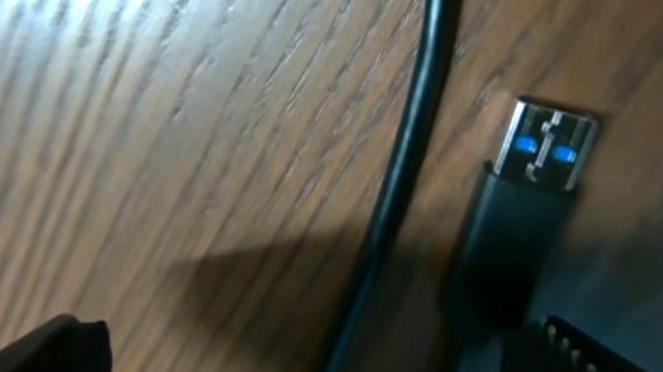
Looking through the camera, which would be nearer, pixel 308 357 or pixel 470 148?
pixel 470 148

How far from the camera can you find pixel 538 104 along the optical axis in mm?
89

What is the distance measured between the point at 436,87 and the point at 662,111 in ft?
0.116

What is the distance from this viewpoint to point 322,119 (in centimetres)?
9.5

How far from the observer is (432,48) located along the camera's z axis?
0.284ft

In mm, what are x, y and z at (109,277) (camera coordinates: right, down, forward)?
(-46, 19, 114)

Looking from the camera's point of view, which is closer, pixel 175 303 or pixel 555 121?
pixel 555 121

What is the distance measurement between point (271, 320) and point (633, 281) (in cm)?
6.7

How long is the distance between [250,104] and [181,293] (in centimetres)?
4.3

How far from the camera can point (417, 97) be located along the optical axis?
3.54 inches

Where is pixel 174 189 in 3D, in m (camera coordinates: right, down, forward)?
(-0.030, 0.001, 0.104)

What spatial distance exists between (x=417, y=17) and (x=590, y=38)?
27 mm

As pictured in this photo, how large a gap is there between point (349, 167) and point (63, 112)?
5.4 cm

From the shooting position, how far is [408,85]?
9.1 cm

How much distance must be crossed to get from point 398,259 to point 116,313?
0.200 ft

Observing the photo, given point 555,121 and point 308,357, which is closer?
point 555,121

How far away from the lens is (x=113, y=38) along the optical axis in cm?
9.4

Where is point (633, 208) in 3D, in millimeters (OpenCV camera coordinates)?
(50, 4, 95)

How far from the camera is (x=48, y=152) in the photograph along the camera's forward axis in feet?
0.342

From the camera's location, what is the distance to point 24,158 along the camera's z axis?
0.346 ft

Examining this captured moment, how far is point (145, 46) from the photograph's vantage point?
0.094 meters
